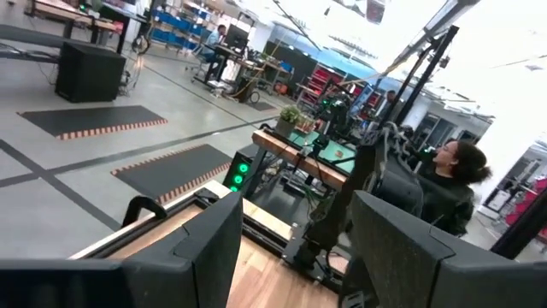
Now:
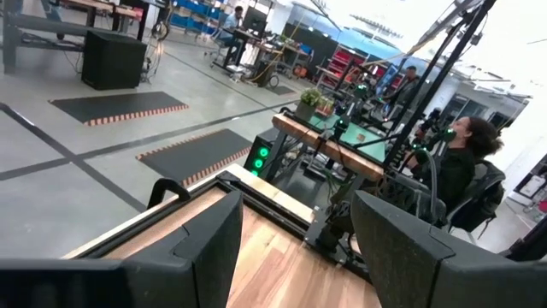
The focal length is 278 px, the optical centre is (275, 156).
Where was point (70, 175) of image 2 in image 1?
[39, 191]
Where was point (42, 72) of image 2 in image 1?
[13, 83]
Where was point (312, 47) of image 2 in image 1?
[292, 65]
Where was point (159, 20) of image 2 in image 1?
[140, 34]
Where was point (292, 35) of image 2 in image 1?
[273, 53]
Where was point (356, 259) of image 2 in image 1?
[334, 276]
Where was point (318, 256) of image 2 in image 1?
[295, 273]
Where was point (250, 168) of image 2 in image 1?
[230, 184]
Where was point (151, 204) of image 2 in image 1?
[126, 222]
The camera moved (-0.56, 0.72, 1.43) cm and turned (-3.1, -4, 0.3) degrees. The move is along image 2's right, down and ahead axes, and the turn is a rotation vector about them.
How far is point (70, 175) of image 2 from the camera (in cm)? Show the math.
Same point in image 1: (39, 191)
Lens distortion: small
Corrected for the turn = (39, 191) rotated by (3.1, 4, -0.3) degrees = (72, 175)
Parallax in x = 72 - 70 = 2 px, too small to triangulate
Depth ≈ 183.1 cm
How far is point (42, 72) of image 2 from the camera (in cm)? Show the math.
Same point in image 1: (13, 83)
Lens distortion: small
Corrected for the turn = (13, 83) rotated by (3.1, 4, -0.3) degrees = (44, 73)
Parallax in x = 44 - 42 = 2 px, too small to triangulate
Depth ≈ 294.0 cm
